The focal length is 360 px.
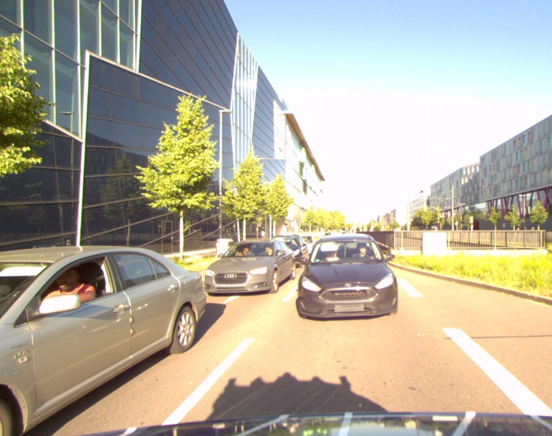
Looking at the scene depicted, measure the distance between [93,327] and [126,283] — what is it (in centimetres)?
84

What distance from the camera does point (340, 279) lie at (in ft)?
20.4

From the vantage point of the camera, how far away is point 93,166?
18.9m

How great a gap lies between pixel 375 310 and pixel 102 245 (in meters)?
16.7

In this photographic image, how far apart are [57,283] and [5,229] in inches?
515

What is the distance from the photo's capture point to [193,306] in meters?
5.44

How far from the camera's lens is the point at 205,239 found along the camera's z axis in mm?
31084

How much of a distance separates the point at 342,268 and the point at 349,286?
1.00 meters

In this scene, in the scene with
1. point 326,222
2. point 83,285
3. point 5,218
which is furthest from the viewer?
point 326,222

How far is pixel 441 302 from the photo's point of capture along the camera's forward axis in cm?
760

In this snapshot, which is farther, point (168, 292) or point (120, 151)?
point (120, 151)

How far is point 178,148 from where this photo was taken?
16.2 meters

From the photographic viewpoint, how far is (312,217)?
6874cm

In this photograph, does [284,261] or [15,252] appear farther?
[15,252]

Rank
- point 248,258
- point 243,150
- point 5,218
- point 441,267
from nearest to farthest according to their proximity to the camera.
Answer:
1. point 248,258
2. point 441,267
3. point 5,218
4. point 243,150

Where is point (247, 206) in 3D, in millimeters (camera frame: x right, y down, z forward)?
(-1551, -763, 25489)

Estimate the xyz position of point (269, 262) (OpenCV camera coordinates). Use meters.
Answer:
(-0.05, 1.19, 9.94)

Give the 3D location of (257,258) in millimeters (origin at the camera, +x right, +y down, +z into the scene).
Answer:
(-374, 1136, 10188)

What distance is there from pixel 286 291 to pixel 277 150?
164 ft

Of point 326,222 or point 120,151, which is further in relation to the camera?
point 326,222

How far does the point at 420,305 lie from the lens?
7.30 meters

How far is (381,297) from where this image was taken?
5895 mm

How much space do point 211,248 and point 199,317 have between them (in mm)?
26699
